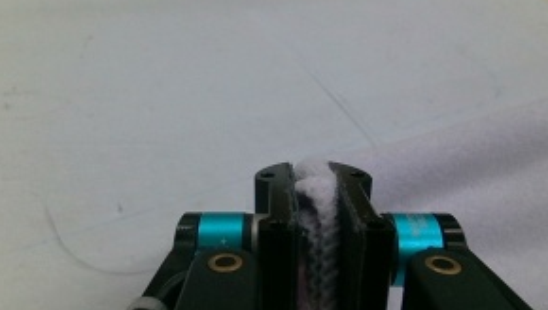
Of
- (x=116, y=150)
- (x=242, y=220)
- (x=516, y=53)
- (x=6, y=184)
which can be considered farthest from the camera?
(x=516, y=53)

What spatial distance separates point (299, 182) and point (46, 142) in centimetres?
11.4

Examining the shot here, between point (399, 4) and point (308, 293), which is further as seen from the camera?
point (399, 4)

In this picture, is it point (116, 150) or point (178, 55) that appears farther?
point (178, 55)

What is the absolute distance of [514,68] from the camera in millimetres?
300

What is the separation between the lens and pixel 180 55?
222mm

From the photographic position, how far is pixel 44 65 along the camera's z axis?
0.194 m

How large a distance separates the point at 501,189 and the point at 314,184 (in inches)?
5.74

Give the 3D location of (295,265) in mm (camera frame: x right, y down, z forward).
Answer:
(4, 22, 80)

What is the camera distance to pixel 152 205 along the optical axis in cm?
15.2

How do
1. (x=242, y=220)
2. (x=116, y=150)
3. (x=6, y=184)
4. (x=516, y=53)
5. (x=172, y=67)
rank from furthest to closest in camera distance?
(x=516, y=53)
(x=172, y=67)
(x=116, y=150)
(x=6, y=184)
(x=242, y=220)

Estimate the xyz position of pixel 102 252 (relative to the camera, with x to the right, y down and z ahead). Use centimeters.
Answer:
(-5.7, 3.3, 13.4)

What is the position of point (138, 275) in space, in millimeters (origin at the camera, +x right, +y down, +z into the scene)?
(-44, 39, 131)

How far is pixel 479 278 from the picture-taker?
0.066 m

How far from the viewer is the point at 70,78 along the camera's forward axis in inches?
7.51

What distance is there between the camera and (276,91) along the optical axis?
0.716 ft

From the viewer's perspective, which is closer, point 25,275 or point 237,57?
point 25,275

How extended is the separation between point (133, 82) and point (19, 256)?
0.323 ft

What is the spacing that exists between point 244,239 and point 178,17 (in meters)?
0.200

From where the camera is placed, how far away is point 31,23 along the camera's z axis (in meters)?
0.214

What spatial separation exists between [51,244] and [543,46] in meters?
0.378

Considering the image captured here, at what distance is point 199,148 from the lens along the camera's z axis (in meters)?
0.177
